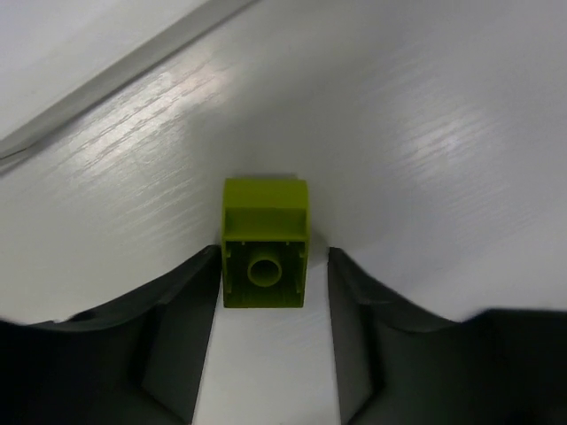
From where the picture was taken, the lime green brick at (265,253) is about 13 cm away.
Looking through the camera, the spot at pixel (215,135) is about 13 cm away.
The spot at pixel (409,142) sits 14 cm from the camera.
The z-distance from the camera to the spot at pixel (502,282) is 17 cm.
